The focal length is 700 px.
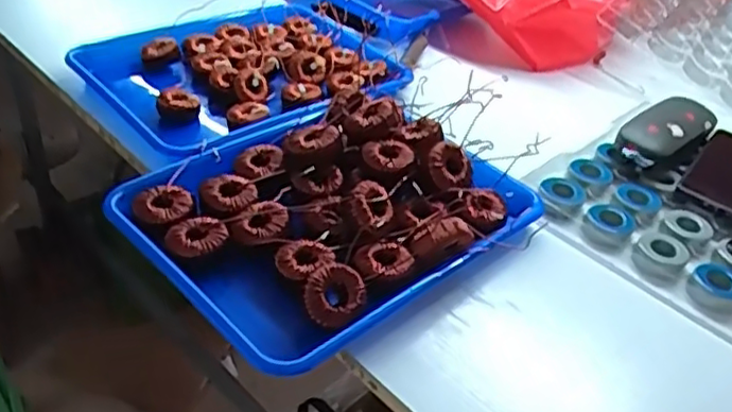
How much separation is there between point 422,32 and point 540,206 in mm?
369

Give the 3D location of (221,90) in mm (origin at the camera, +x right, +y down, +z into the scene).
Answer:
(-164, -130, 792)

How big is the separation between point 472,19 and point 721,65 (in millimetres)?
328

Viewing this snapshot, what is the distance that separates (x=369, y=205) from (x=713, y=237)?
1.104 ft

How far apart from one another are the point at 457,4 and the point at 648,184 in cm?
37.0

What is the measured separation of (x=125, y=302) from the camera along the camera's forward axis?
1419 mm

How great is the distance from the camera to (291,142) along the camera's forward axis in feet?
2.101

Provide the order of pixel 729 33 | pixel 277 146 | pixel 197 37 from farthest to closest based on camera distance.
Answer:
pixel 729 33 > pixel 197 37 > pixel 277 146

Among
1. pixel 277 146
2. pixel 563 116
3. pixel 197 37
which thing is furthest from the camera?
pixel 197 37

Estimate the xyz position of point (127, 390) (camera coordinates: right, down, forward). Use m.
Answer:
(-0.474, 0.366, 1.390)

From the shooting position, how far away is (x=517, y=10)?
0.885 m

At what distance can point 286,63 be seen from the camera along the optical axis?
2.679ft

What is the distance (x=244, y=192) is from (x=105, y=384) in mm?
957

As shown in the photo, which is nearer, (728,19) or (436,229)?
(436,229)

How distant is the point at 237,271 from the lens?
1.861ft

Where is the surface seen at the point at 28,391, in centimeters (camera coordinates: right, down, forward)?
(-68.7, 37.6, 142.1)

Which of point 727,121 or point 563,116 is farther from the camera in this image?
point 727,121

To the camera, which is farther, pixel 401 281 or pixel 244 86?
pixel 244 86

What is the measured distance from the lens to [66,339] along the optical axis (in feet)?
4.749

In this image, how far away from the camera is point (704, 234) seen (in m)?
0.666

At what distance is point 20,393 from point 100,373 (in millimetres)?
163

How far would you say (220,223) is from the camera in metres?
0.576

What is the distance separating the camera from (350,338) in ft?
1.655
